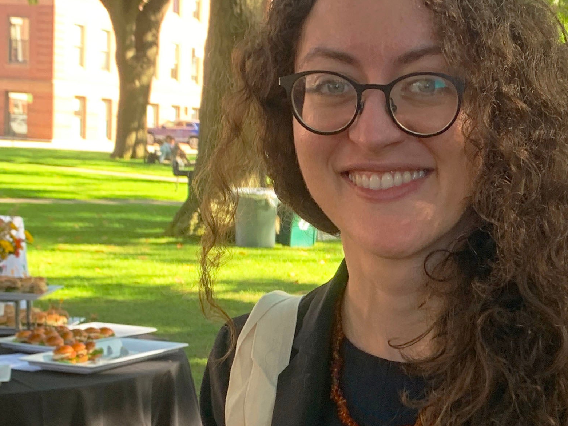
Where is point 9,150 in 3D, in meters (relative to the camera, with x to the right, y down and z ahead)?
(-10.54, -2.42, 39.08)

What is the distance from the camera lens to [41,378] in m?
3.83

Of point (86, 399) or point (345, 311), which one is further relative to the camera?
point (86, 399)

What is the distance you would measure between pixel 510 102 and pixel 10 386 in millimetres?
2524

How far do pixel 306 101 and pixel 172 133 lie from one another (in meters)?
47.8

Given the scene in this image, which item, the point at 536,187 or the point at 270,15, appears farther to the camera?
the point at 270,15

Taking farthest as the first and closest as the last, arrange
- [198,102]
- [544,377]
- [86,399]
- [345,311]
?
[198,102], [86,399], [345,311], [544,377]

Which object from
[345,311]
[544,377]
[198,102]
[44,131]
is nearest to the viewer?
[544,377]

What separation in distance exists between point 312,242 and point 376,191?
13113mm

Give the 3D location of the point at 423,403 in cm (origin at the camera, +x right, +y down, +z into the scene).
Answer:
(24, 33, 174)

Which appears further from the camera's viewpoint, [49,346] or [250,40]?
[49,346]

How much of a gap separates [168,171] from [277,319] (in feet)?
96.4

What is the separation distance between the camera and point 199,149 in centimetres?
900

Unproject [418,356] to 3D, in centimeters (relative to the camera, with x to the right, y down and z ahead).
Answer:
(25, 26, 185)

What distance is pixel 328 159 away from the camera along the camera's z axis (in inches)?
74.9

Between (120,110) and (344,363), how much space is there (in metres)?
33.7

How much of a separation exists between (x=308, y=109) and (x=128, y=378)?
231 centimetres

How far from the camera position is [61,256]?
12729mm

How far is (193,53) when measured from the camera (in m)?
63.9

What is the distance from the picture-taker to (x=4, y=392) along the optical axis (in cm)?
358

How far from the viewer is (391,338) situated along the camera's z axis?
1896 millimetres

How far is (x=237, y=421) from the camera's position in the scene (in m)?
1.95

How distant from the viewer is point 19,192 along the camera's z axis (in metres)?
20.5
